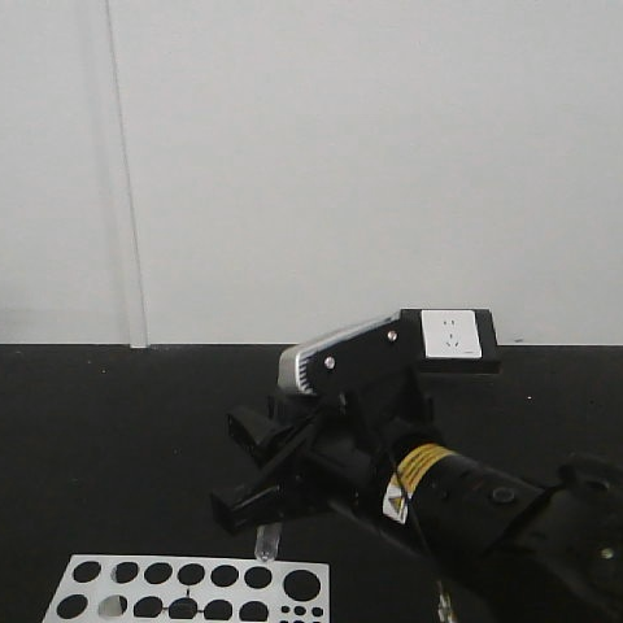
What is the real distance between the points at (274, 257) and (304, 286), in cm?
6.8
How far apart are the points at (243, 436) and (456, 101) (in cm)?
67.6
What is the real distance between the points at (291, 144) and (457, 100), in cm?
24.6
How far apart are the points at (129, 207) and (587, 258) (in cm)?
72.6
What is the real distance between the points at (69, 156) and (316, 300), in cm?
43.9
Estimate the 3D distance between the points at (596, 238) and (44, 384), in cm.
88.8
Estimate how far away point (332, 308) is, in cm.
105.2
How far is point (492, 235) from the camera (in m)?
0.996
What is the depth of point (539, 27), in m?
0.875
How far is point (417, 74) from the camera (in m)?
0.899
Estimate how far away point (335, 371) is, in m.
0.321
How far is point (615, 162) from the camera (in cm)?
94.8
